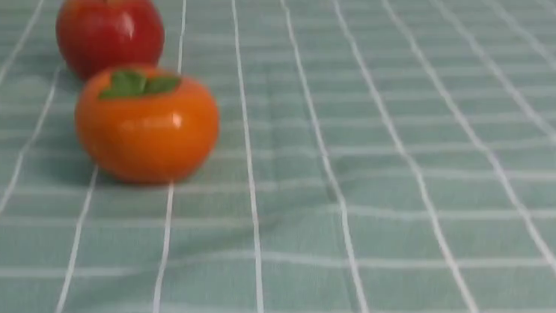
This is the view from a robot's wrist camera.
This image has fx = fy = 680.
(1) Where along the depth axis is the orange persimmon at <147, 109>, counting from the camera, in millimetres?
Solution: 366 millimetres
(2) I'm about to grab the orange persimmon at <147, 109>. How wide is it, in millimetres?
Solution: 81 millimetres
